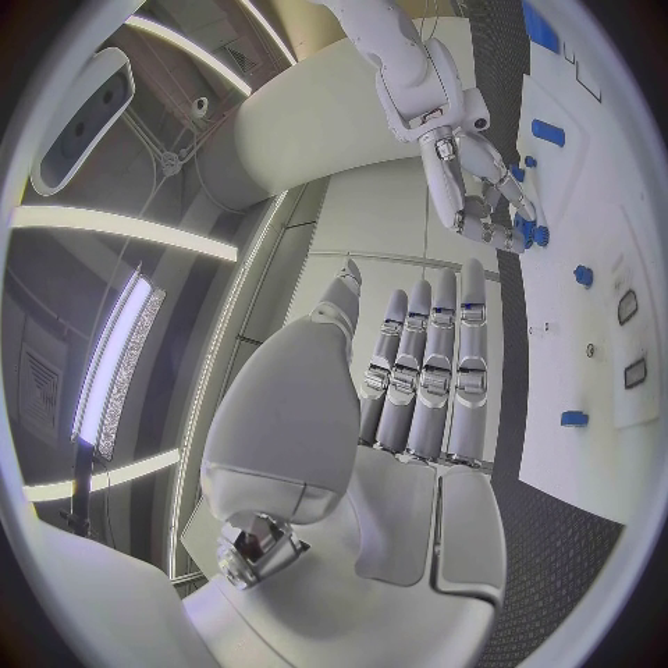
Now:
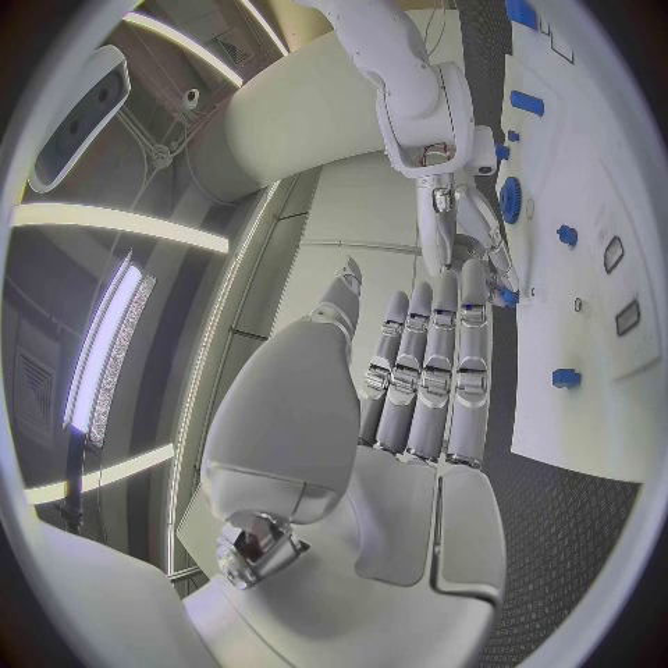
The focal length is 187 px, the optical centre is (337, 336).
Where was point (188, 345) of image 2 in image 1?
[196, 351]
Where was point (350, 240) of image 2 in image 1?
[358, 250]
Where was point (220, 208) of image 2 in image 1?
[229, 215]
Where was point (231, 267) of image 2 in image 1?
[239, 275]
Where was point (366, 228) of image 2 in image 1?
[374, 239]
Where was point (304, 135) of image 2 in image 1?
[312, 145]
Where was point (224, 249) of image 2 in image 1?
[233, 258]
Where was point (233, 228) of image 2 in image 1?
[241, 237]
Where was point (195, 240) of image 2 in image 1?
[204, 248]
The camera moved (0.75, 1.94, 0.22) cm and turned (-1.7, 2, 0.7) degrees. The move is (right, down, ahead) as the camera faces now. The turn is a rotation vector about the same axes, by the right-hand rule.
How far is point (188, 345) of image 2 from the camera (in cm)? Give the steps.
In image 1: (196, 351)
Lens distortion: too large to triangulate
Estimated depth ≈ 142.4 cm
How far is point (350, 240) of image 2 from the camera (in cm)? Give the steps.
In image 1: (358, 250)
Lens distortion: too large to triangulate
Estimated depth ≈ 119.9 cm
